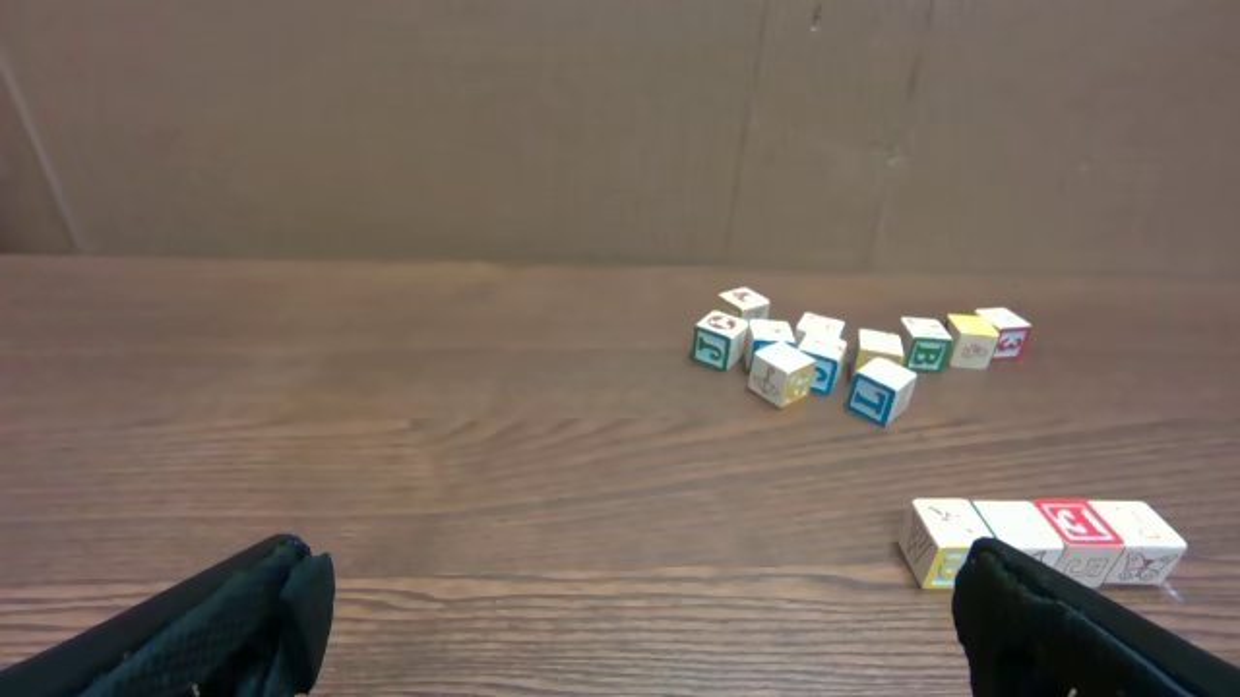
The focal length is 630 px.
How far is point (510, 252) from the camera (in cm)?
62.1
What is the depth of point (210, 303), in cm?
51.4
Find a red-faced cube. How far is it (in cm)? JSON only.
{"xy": [1091, 554], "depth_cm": 28.9}
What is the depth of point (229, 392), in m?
0.41
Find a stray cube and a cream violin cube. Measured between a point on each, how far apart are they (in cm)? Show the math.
Stray cube: at (940, 531), depth ≈ 29.0 cm
Cream violin cube: at (1155, 548), depth ≈ 29.0 cm
Offset across the image ≈ 10.1 cm
Depth offset = 29.0 - 29.0 = 0.0 cm
Straight-line distance = √(offset across the image² + depth offset²) = √(10.1² + 0.0²) = 10.1 cm
